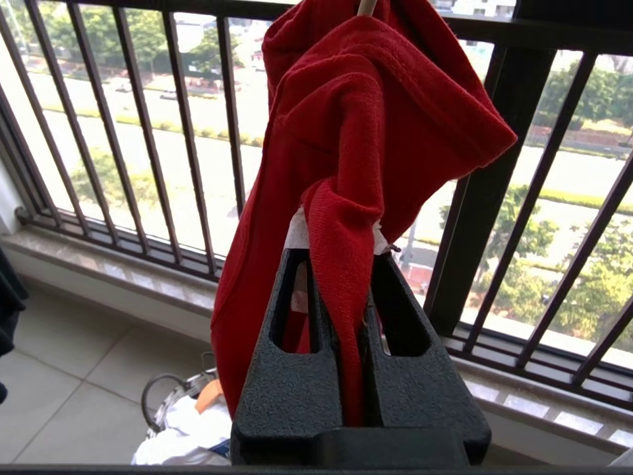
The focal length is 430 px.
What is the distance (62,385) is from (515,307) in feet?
4.655

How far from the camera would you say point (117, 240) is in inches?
58.47

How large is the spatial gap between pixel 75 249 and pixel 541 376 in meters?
1.538

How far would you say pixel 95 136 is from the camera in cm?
130.3

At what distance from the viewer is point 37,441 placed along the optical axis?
1.247 meters

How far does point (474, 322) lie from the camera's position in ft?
3.552

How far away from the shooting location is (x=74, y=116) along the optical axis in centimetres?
126.7

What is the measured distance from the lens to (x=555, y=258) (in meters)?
0.914

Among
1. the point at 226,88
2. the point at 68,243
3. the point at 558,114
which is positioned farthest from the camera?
the point at 68,243

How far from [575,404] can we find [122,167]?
1.408 meters

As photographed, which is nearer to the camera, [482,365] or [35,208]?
[482,365]

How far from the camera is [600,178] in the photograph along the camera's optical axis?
31.44 inches

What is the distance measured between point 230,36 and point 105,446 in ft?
3.947

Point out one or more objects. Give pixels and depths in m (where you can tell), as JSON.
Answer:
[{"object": "red garment", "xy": [360, 146]}, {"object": "balcony railing", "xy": [150, 132], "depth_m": 1.204}]

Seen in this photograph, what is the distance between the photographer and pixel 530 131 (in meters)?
0.789

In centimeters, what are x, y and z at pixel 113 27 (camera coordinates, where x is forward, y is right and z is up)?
(106.1, -52.2, 53.8)

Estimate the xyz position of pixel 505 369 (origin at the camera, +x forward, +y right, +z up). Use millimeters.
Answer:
(1073, 467, -329)

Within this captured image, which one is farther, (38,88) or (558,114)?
(38,88)
